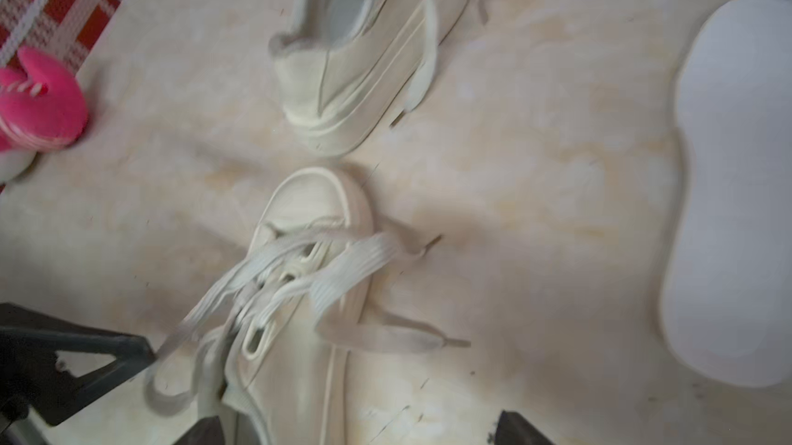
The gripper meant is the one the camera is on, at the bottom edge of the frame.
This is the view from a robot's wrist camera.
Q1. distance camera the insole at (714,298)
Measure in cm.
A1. 17.6 cm

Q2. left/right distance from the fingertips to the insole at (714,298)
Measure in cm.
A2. 20.3 cm to the right

